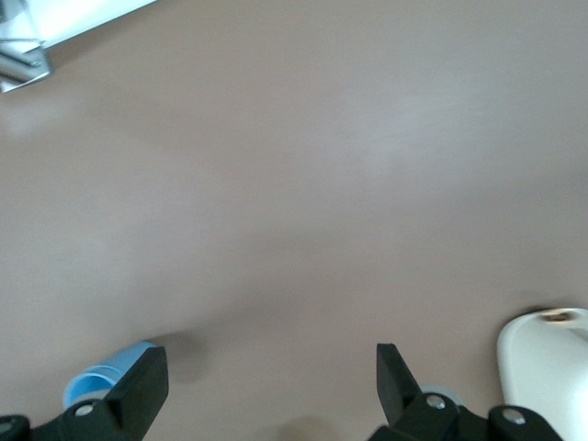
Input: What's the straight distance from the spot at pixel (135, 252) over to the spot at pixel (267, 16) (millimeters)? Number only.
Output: 408
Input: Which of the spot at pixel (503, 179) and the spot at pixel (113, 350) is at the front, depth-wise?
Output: spot at pixel (503, 179)
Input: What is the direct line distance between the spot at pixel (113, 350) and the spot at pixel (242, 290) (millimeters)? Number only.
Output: 245
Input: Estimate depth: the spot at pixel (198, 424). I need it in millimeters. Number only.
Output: 587
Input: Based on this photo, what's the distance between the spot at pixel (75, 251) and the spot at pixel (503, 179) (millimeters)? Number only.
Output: 661
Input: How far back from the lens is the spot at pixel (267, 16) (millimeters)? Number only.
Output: 506
